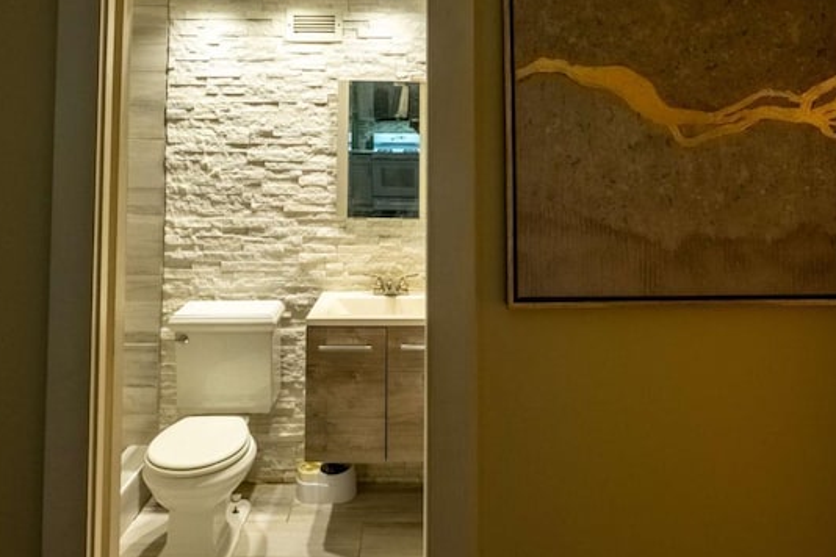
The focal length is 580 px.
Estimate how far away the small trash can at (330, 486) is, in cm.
281.4
